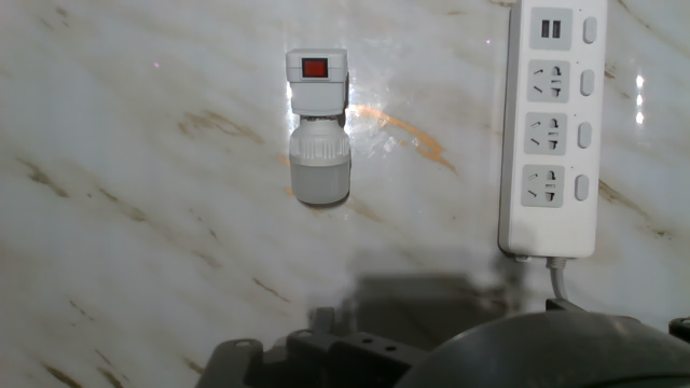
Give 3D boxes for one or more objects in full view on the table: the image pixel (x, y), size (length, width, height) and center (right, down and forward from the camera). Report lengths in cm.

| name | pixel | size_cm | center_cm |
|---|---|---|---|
| white plug socket adapter | [319, 157] | [11.1, 4.6, 7.6] | [-2.0, -4.8, 38.8] |

